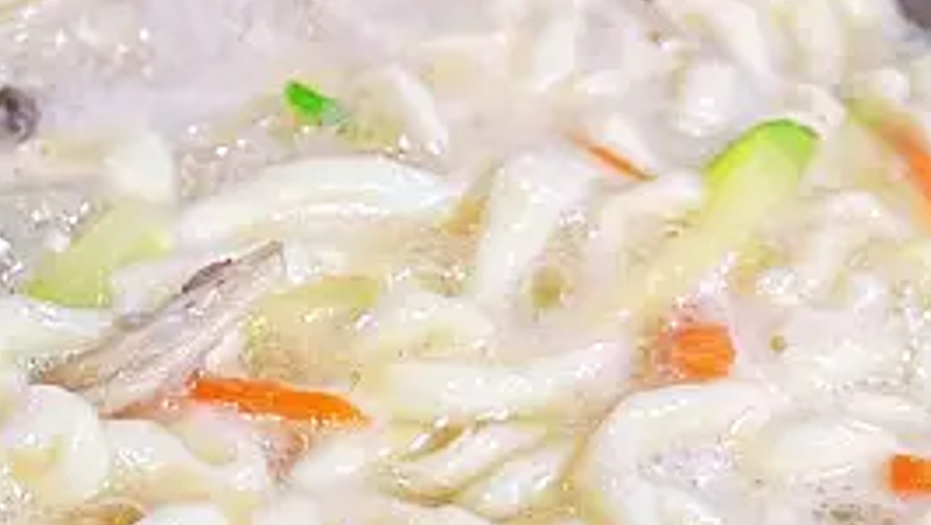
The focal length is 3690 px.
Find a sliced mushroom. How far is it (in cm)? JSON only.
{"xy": [173, 334], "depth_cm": 55.4}
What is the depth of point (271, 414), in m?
0.555
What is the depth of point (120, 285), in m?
0.573
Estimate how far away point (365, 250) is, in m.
0.584
